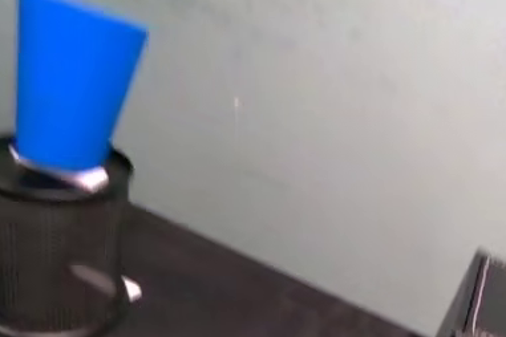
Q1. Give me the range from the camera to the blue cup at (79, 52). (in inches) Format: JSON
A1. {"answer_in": 9.7}

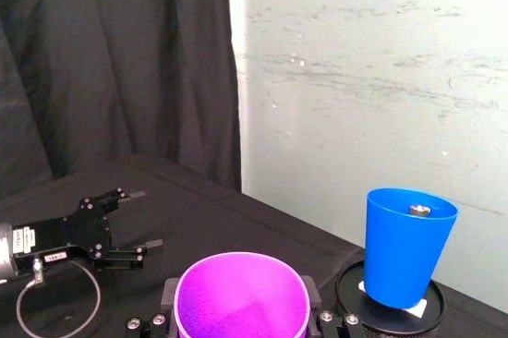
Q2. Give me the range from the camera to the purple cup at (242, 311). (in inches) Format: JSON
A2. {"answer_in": 6.8}

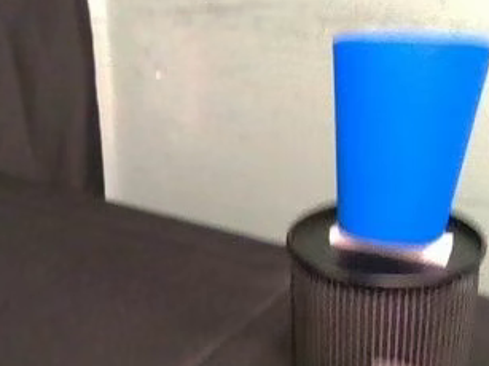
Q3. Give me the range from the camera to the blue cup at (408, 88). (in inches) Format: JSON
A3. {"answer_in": 9.2}

